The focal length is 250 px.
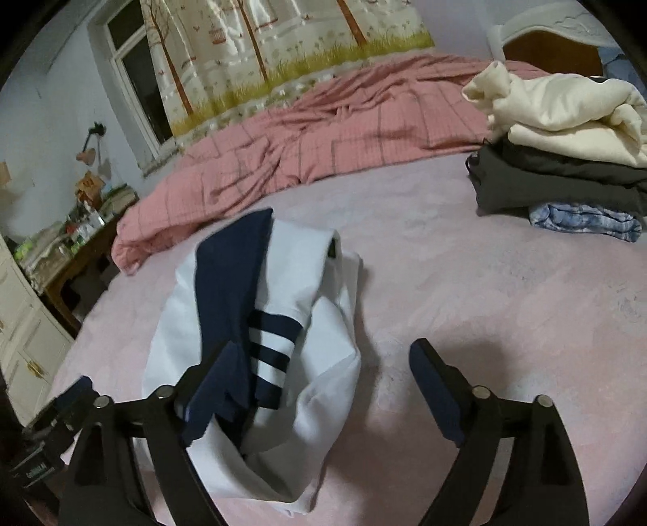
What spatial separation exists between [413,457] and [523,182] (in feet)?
0.97

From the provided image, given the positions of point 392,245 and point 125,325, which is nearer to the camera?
point 392,245

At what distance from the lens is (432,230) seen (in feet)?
0.95

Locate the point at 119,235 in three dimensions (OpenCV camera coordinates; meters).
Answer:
(-0.680, -0.123, 0.613)

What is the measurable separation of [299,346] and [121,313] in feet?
1.88

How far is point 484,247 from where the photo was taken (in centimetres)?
23.4

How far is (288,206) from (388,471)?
1.625 ft

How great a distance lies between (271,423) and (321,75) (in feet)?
3.79

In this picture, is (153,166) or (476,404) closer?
(476,404)

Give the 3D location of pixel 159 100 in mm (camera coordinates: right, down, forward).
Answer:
(-1062, -1118, 1051)

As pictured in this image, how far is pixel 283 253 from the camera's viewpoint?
0.19 metres

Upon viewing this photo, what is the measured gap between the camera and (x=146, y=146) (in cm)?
120.3

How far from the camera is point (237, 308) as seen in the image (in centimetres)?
16.2

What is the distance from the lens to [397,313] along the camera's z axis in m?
0.21

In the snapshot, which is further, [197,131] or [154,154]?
[154,154]

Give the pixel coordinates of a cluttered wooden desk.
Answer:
[73, 251]

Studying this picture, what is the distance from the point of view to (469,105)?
41.2 cm

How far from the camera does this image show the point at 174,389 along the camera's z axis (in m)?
0.07
